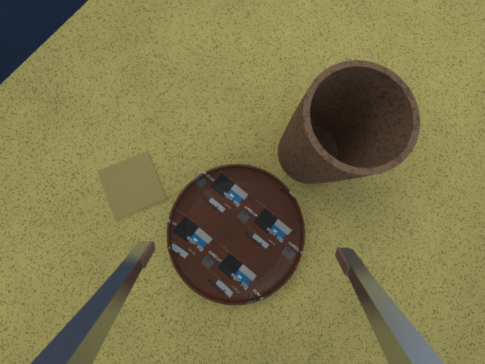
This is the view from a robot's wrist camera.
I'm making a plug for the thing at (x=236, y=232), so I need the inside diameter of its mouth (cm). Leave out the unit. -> 13.6
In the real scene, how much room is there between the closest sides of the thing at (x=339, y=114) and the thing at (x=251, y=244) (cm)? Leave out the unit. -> 1.2
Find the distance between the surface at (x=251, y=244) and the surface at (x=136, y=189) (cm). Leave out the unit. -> 13.6
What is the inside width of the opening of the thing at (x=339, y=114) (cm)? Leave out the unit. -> 7.1
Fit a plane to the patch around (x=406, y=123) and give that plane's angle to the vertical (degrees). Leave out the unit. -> 0
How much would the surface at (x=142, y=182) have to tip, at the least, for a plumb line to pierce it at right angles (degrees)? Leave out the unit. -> 0
